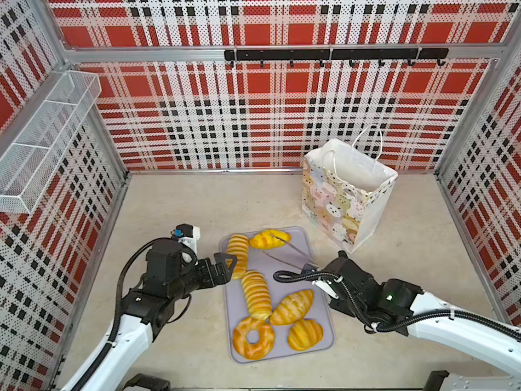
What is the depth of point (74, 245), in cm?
98.9
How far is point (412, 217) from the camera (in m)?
1.118
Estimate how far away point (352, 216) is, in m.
0.900
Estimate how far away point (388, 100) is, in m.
1.060
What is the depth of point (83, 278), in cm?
102.0
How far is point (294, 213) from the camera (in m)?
1.115
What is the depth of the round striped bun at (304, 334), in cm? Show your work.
Edge pixels: (292, 347), (317, 322)
Real span ~ 8.6 cm
Span in the image = sqrt((317 - 292)**2 + (347 - 322)**2) = 35 px
Focal length ~ 340 px
Depth = focal length * real span / span in the image = 340 * 8.6 / 35 = 83.5 cm
